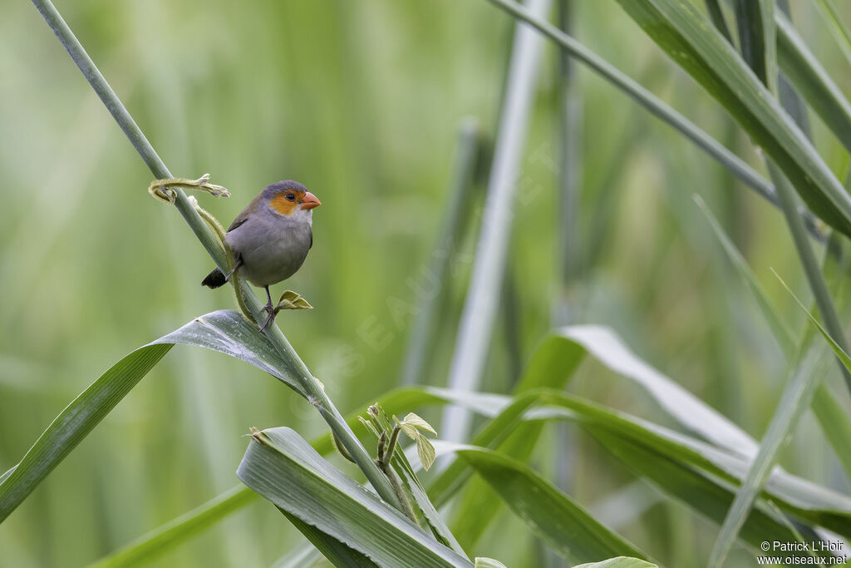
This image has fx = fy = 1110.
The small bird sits four hundred thirty-six millimetres from the camera.
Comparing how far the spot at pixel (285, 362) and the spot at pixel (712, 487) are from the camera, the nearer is the spot at pixel (285, 362).
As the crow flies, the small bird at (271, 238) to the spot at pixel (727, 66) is one hundred ninety-eight millimetres.
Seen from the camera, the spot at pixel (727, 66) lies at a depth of four hundred fifty-two millimetres.
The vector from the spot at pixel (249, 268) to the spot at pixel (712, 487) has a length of two hundred eighty-seven millimetres.
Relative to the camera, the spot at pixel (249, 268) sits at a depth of four hundred twenty-nine millimetres.
